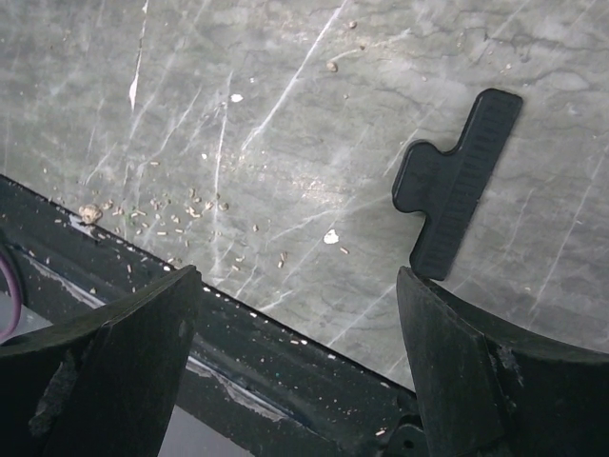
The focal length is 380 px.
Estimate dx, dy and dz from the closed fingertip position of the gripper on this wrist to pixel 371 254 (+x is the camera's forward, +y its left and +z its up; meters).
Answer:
(0.074, -0.041, 0.002)

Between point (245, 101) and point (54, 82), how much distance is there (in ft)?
0.586

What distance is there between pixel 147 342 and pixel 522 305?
18.4 centimetres

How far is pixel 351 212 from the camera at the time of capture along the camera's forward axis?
0.731 ft

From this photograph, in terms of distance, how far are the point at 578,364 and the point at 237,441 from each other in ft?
0.992

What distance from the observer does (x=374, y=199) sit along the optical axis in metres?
0.216

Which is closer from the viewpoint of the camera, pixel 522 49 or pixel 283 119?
pixel 522 49

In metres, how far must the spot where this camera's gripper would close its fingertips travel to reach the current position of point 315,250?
0.088

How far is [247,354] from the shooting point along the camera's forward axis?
27.4 centimetres

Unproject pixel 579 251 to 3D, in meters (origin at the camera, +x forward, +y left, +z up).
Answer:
(0.182, -0.132, -0.012)

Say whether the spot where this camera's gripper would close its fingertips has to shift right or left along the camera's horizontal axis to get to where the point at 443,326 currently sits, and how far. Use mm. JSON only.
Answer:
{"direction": "right", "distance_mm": 39}

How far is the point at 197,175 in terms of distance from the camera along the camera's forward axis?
260mm

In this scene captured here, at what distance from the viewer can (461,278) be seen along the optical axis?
8.13 inches

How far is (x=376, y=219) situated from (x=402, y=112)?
2.38 inches

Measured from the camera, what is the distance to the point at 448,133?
194 mm

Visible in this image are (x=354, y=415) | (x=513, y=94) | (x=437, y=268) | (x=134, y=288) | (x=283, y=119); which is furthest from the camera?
(x=134, y=288)

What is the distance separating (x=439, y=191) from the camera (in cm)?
18.8

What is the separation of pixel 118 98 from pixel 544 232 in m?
0.291

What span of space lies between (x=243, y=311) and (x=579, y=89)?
0.766 ft

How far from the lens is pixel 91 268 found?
32.1cm

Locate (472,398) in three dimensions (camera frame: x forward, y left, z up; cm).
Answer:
(7.8, -3.4, -3.6)

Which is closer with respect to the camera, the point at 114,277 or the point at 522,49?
the point at 522,49

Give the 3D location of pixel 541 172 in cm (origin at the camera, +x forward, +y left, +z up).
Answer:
(18.1, -11.3, 2.6)

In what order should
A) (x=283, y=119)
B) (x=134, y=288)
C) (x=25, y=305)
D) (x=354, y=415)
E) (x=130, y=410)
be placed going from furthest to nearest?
1. (x=25, y=305)
2. (x=134, y=288)
3. (x=354, y=415)
4. (x=283, y=119)
5. (x=130, y=410)

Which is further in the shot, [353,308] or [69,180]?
[69,180]

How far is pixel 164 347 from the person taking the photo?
111mm

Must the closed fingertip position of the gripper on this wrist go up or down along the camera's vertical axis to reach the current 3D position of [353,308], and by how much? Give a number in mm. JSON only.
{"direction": "down", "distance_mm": 33}
